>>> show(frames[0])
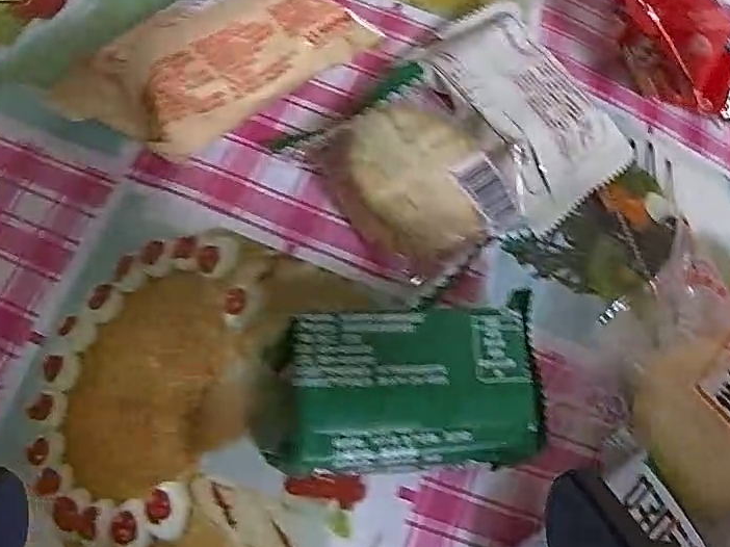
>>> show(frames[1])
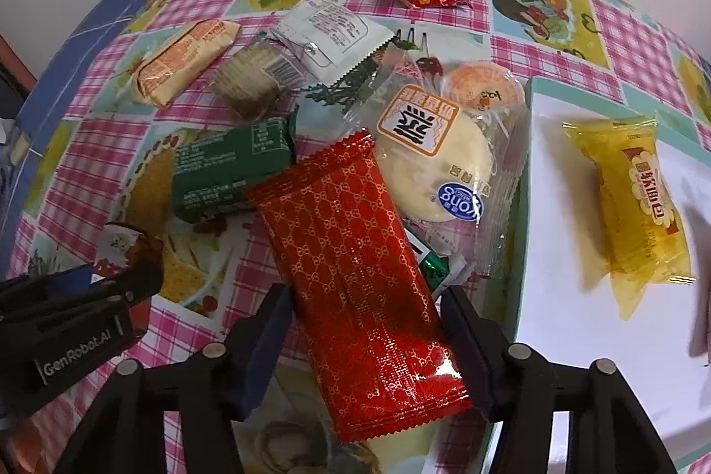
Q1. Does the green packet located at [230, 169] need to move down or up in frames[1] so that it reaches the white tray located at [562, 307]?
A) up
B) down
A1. B

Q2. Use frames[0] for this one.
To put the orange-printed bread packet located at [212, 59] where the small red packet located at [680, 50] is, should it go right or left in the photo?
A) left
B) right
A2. B

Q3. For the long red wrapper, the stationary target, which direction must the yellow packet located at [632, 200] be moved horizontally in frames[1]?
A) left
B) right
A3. A

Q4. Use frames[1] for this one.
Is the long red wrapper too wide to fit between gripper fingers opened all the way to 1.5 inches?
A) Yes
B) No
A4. A

